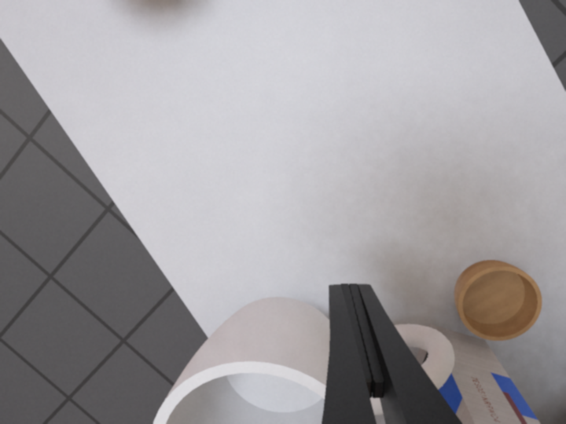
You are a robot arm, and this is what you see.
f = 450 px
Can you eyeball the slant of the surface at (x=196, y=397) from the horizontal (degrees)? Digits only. 84
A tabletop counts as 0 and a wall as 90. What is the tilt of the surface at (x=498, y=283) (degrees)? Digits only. 0
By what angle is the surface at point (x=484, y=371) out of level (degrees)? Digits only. 90
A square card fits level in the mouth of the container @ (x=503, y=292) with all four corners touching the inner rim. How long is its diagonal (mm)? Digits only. 33
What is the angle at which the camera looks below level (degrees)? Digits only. 76
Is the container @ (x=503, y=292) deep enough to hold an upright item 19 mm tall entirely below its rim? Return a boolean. false
